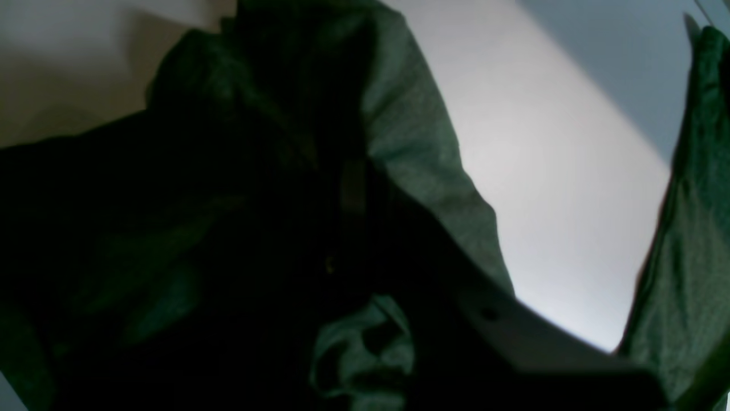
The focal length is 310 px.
What's the z-distance of the spot at pixel (126, 102) from the camera? -> 14.2 cm
Are the camera and the spot at pixel (698, 119) separated by more than 37 cm? True or false? -> false
How far would I have to move to get from the spot at pixel (616, 133) to the spot at pixel (125, 25) in a straight line? -> 28.9 cm
how far the spot at pixel (509, 214) from the spot at pixel (126, 102) -> 20.8 cm
